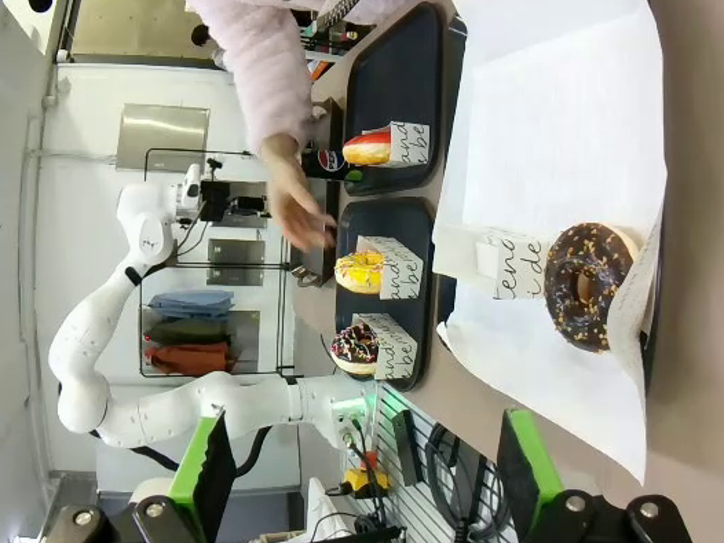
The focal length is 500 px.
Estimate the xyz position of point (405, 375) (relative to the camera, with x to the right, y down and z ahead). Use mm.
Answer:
(56, 132, 626)

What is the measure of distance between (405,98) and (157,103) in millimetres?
4264

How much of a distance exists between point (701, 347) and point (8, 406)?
435.3 centimetres

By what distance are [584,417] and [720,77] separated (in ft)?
0.87

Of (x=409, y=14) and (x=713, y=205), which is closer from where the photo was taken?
(x=713, y=205)

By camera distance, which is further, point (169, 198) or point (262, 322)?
point (262, 322)

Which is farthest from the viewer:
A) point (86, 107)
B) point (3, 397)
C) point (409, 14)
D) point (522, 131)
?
point (86, 107)

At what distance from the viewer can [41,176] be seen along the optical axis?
12.569ft

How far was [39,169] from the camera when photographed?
380.2 cm

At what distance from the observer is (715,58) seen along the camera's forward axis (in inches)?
9.64

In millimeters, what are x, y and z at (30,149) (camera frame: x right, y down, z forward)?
(-2809, -1070, 3553)

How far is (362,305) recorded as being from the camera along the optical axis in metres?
0.78

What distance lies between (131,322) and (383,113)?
4280 millimetres

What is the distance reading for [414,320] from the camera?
623 mm

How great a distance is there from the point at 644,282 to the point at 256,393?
0.96 metres

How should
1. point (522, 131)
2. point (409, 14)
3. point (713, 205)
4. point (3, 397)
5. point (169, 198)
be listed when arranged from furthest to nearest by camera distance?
point (3, 397) → point (169, 198) → point (409, 14) → point (522, 131) → point (713, 205)

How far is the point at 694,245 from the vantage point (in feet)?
0.90

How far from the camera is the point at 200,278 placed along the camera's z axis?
462.7 centimetres

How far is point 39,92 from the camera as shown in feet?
11.54

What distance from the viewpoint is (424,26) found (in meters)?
0.59

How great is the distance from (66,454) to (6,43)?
376.8cm

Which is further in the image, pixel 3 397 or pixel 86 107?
pixel 86 107

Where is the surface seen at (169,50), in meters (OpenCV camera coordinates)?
(-1.791, -2.108, 4.195)
